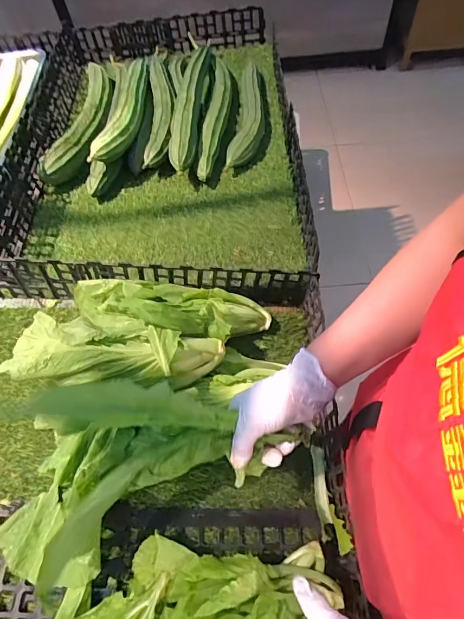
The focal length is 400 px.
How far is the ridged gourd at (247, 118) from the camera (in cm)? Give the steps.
Edges: (255, 65), (235, 168)
True size ≈ 20.9 cm
Size in pixels = sqrt((255 - 235)^2 + (168 - 65)^2) = 105 px
Depth = focal length * true size / size in pixels = 400 * 20.9 / 105 = 79.6 cm
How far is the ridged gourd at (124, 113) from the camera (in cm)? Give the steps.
Edges: (146, 61), (99, 161)
True size ≈ 21.0 cm
Size in pixels = sqrt((146 - 99)^2 + (161 - 61)^2) = 110 px
Depth = focal length * true size / size in pixels = 400 * 21.0 / 110 = 76.4 cm
